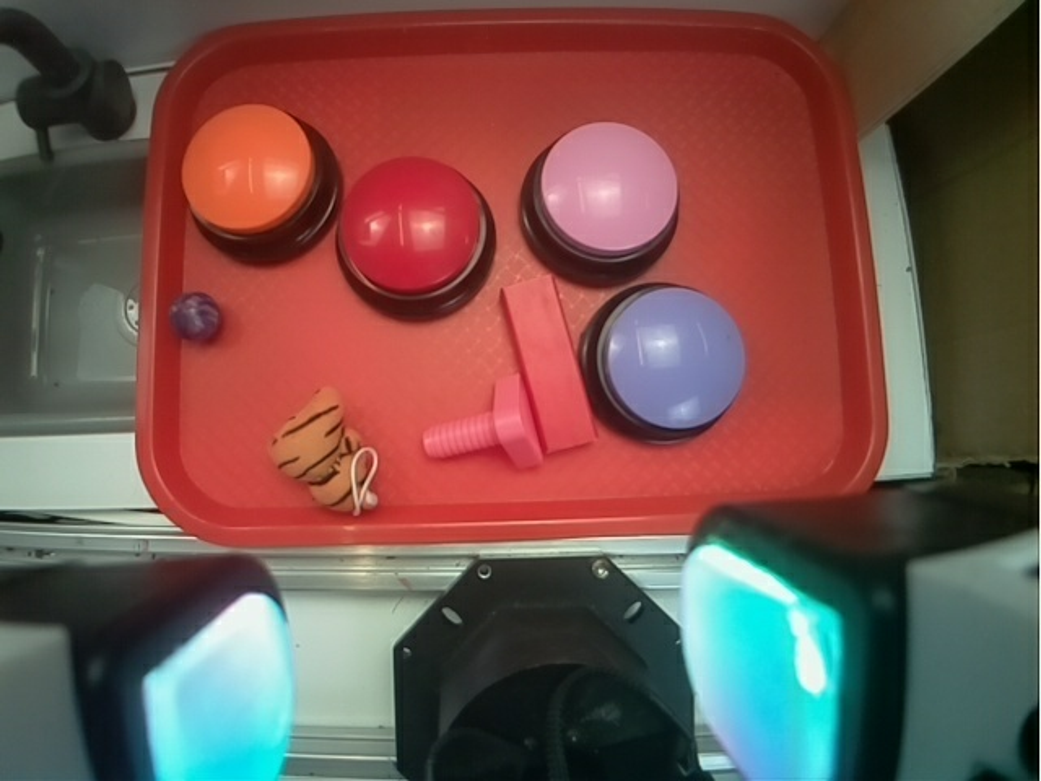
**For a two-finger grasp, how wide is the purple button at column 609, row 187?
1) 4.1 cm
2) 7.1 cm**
2

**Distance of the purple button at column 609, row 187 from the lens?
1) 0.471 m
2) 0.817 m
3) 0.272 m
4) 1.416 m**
3

